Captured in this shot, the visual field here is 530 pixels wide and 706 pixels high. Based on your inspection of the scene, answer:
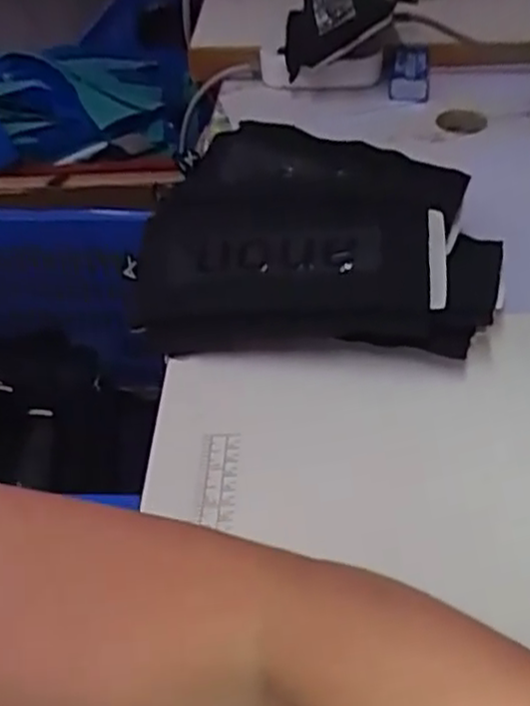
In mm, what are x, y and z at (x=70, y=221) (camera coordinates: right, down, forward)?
(-214, -142, 834)

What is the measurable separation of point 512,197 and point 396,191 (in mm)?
219

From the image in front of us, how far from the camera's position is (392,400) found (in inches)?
17.25

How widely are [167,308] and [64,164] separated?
546 millimetres

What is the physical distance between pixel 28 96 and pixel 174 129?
0.183 metres

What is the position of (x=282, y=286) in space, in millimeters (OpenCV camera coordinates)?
(12, -42, 474)

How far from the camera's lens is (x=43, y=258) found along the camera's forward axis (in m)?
0.860

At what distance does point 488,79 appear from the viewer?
83.2 cm

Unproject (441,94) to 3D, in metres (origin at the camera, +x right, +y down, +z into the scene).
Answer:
(0.192, -0.276, 0.806)

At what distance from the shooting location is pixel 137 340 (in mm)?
881

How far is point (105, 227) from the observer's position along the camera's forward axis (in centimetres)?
83.0

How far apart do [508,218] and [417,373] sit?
272mm

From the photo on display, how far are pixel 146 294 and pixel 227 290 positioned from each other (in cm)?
5.9

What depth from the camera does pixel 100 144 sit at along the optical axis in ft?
3.097

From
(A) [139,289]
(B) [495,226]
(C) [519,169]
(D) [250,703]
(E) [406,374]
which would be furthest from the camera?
(C) [519,169]

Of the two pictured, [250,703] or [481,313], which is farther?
[481,313]

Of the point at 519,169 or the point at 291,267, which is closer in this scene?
the point at 291,267

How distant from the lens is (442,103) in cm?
80.7

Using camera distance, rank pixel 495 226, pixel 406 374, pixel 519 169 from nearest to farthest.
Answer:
pixel 406 374 → pixel 495 226 → pixel 519 169

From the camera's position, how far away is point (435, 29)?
883mm

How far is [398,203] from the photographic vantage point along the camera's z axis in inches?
19.64

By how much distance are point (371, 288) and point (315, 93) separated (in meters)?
0.439

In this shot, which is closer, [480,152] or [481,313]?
[481,313]
